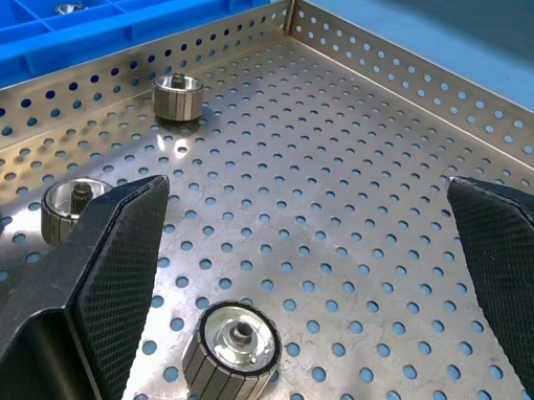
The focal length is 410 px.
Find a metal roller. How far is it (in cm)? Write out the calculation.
Location: (235, 350)
Endpoints: (192, 340), (274, 371)
Apparent span = √((274 − 192)² + (371 − 340)²) = 88 px
Real span ≈ 3.4 cm
Distance = focal length × real span / apparent span = 410 × 3.4 / 88 = 15.8 cm
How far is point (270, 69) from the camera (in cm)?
36.6
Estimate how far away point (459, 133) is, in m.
0.330
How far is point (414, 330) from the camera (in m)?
0.202
